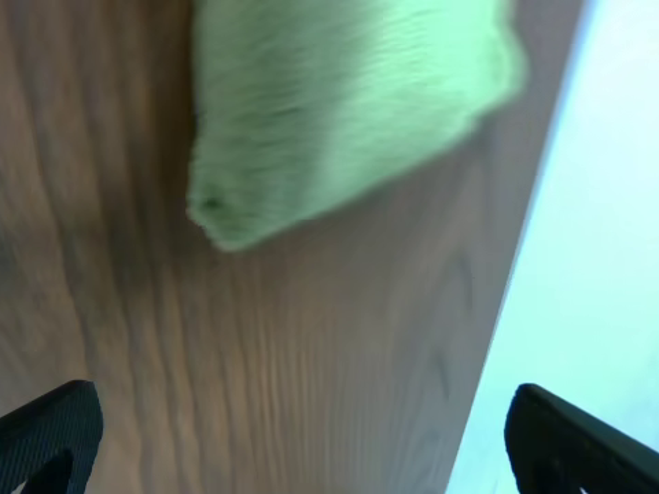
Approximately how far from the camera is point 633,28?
29.5cm

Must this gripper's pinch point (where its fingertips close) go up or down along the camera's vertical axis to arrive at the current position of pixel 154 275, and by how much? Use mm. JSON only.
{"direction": "up", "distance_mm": 23}

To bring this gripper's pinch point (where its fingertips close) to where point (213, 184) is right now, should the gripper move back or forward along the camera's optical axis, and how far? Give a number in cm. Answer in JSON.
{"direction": "forward", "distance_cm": 5.7}

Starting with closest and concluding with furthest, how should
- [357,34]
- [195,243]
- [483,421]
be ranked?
[357,34], [195,243], [483,421]

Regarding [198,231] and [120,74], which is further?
[198,231]

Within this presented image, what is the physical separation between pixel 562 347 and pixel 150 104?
436mm

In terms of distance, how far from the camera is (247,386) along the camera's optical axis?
22.9cm

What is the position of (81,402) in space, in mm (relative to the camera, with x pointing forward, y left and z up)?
(87, 51, -32)

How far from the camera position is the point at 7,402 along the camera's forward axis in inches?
5.61

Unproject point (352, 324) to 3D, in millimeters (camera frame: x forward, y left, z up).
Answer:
(271, -13, -47)

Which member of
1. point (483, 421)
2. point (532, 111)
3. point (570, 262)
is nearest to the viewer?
point (532, 111)

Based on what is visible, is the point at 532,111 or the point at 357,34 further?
the point at 532,111

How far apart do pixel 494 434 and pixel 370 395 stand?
29.8cm

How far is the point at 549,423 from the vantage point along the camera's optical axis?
0.266 feet

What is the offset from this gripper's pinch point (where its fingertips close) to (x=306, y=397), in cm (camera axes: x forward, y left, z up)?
(17.9, 0.7, -5.9)

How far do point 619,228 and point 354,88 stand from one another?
0.300 metres

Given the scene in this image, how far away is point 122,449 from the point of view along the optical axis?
0.188 m

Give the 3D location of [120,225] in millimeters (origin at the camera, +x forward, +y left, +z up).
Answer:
(143, 69, 7)

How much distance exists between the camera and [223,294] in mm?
188

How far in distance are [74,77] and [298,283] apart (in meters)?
0.133

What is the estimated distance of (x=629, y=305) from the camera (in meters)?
0.383

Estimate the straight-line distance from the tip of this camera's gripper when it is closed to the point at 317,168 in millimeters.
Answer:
89

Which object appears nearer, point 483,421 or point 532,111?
point 532,111

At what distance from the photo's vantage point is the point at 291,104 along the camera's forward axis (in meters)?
0.145

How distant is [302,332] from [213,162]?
0.120 metres

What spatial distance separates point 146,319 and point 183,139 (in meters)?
0.071

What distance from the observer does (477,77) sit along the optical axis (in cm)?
20.6
